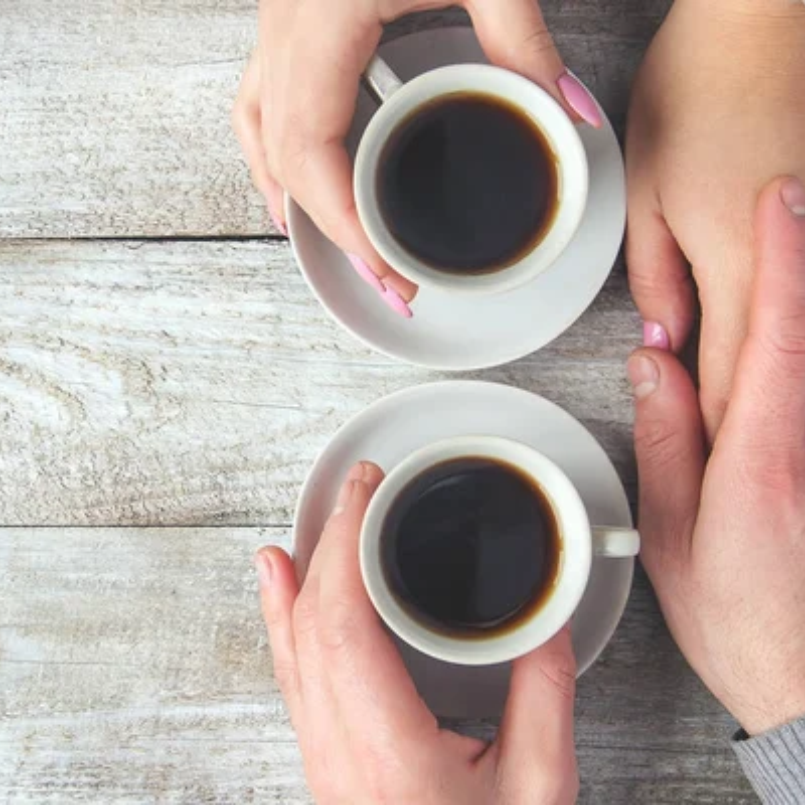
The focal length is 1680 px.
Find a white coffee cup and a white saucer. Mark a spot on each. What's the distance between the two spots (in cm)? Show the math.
White coffee cup: pixel (560, 588), depth ≈ 64.5 cm
White saucer: pixel (469, 314), depth ≈ 69.6 cm
Offset in the image plane ≈ 11.1 cm
Depth offset = 69.6 − 64.5 = 5.1 cm
Total distance = √(offset in the image plane² + depth offset²) = √(11.1² + 5.1²) = 12.2 cm
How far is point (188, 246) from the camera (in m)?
0.744
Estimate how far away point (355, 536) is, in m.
0.662
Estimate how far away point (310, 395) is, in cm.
73.9
